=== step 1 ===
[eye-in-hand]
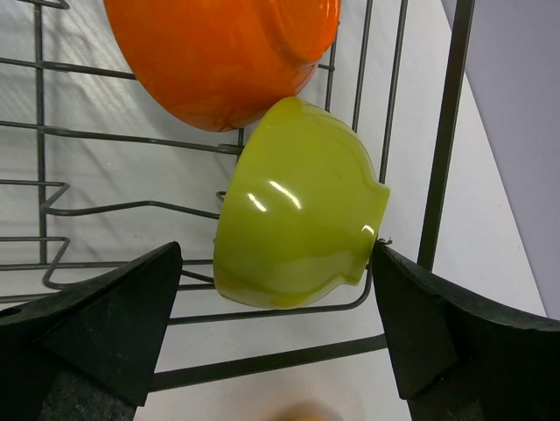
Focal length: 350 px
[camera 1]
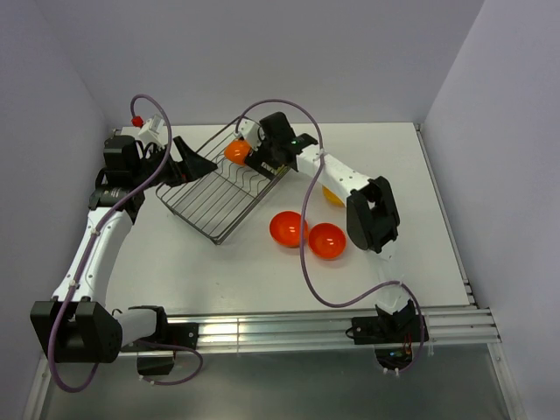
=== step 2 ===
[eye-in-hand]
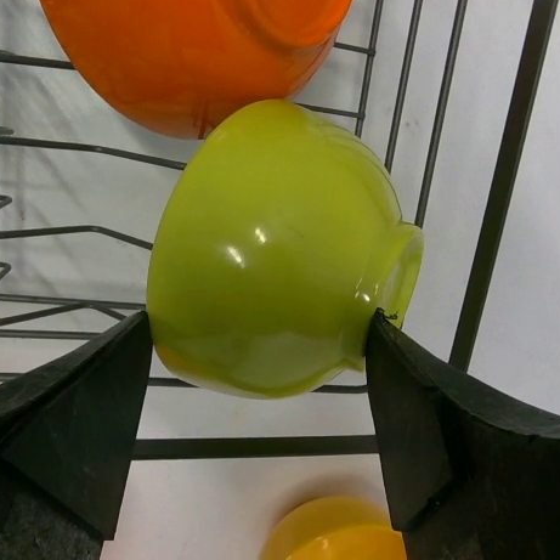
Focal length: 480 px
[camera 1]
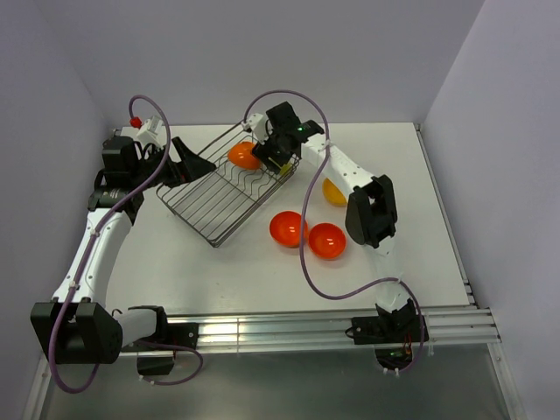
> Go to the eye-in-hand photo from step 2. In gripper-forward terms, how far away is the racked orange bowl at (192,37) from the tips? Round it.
5 centimetres.
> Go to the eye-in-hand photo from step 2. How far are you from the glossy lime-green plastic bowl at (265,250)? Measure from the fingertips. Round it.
3 centimetres.
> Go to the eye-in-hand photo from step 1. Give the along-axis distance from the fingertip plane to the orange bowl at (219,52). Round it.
5 centimetres.
